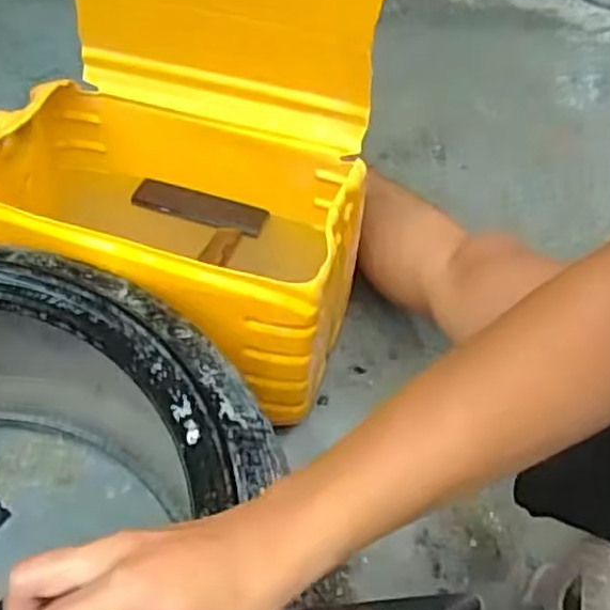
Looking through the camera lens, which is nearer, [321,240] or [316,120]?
[316,120]

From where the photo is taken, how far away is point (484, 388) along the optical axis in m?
0.35

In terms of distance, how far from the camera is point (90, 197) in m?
0.91

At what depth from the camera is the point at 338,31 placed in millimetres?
672

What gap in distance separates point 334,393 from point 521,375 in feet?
1.60

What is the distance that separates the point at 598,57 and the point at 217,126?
3.048ft

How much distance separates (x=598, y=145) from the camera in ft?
3.93

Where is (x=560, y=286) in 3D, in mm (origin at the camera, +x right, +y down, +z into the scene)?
(123, -9, 353)

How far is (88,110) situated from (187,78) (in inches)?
5.43

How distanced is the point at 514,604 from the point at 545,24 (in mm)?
1215

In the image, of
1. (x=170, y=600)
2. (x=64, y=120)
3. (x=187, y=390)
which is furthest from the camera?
(x=64, y=120)

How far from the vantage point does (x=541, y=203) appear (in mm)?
1102

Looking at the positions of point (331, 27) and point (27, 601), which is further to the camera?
point (331, 27)

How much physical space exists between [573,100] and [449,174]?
33.7 cm

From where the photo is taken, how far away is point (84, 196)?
906mm

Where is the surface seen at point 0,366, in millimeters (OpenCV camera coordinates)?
(-335, 67, 758)

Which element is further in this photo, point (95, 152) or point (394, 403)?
point (95, 152)

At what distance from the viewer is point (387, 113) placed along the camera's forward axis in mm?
1167

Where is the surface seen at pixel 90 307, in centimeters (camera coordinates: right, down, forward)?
(-17.9, 0.1, 57.6)

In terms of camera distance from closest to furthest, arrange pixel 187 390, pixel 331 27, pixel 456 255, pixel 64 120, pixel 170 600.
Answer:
pixel 170 600
pixel 187 390
pixel 331 27
pixel 456 255
pixel 64 120

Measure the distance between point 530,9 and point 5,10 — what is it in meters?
1.09

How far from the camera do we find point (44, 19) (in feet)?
4.69

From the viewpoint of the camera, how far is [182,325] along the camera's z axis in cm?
57.5
